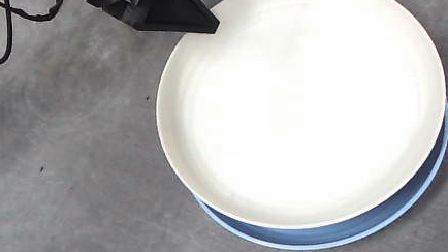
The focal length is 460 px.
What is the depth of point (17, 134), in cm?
47.2
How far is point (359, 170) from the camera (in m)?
0.337
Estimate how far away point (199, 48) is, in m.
0.391
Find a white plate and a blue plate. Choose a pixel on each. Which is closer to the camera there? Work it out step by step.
White plate: at (299, 115), depth ≈ 36.8 cm
Blue plate: at (345, 231), depth ≈ 31.8 cm
Comparison: 31.8 < 36.8
Answer: blue plate
